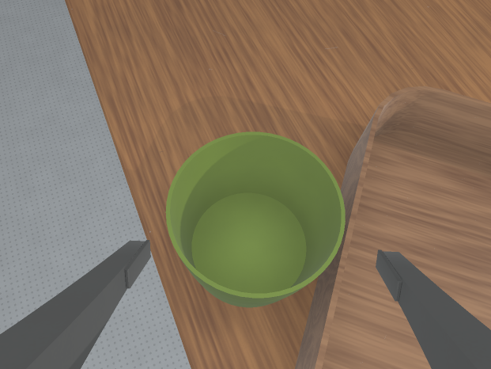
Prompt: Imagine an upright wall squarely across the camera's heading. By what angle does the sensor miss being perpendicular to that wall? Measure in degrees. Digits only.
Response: 27

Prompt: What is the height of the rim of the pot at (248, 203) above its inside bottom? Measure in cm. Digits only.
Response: 7.1

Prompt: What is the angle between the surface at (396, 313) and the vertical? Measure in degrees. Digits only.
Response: 90

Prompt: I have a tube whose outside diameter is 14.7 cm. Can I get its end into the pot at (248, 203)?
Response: no

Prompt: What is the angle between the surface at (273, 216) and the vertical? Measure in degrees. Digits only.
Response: 90

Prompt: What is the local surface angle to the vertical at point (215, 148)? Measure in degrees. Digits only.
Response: 3

